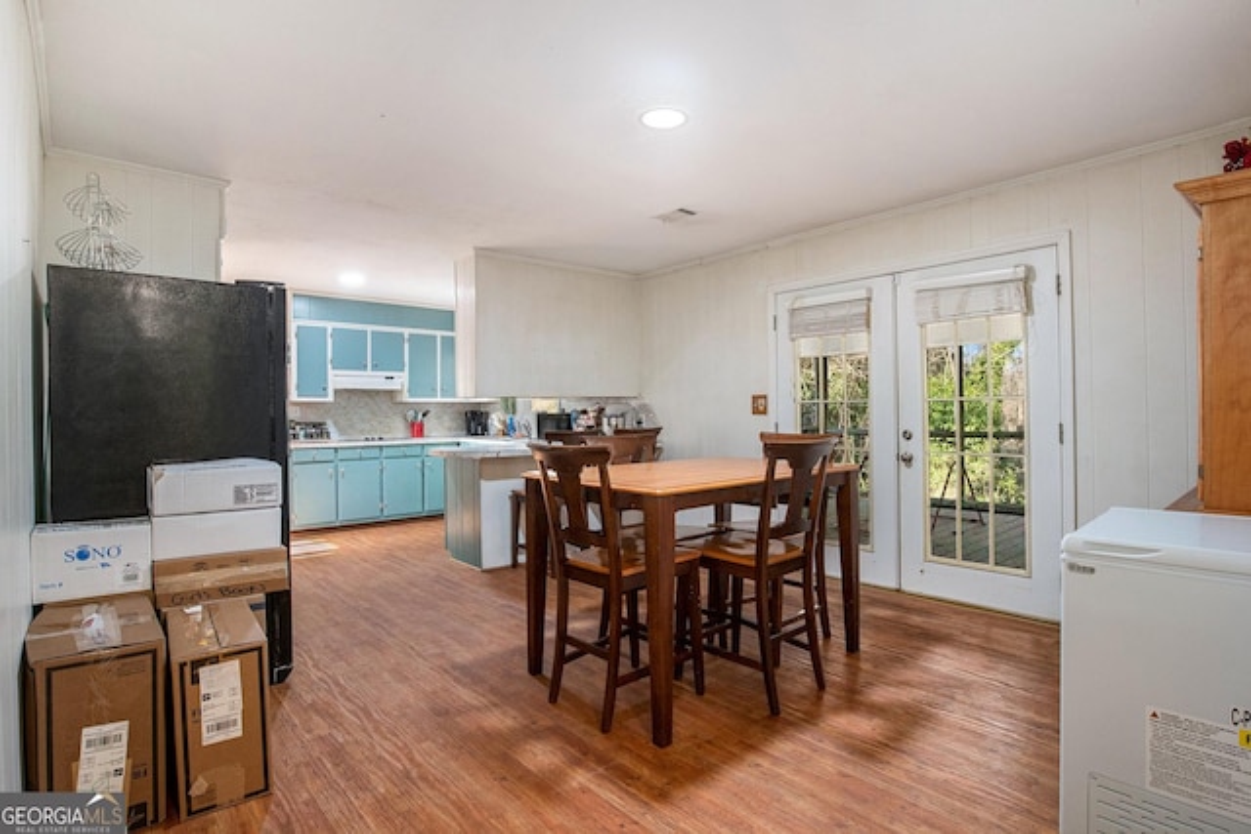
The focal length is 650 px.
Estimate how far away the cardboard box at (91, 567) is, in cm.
209.6
